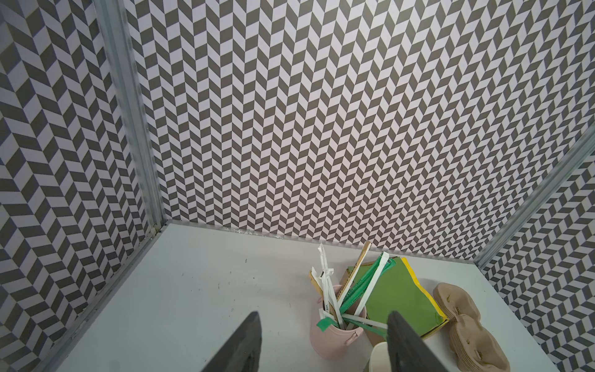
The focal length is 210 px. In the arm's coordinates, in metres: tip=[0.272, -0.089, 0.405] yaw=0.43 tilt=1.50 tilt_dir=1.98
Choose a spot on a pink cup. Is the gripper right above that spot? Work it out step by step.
Pink cup: pixel (331, 341)
Where the gripper would land: below the picture
Error right in the picture: about 0.115 m
Error up in the picture: about 0.159 m
Picture right, in the arm's axes = (cos(yaw), sin(yaw)) = (cos(0.43), sin(0.43)) = (0.909, 0.417)
Picture up, in the arm's axes = (-sin(yaw), cos(yaw)) = (-0.417, 0.909)
Move = error right * picture right + error up * picture up = 0.115 * (0.909, 0.417) + 0.159 * (-0.417, 0.909) = (0.038, 0.192) m
Goal = tip + move = (0.272, -0.089) + (0.038, 0.192) = (0.310, 0.103) m
Length of the move = sqrt(0.038^2 + 0.192^2) = 0.196 m
Lined up (within 0.02 m)? 0.196 >= 0.02, so no
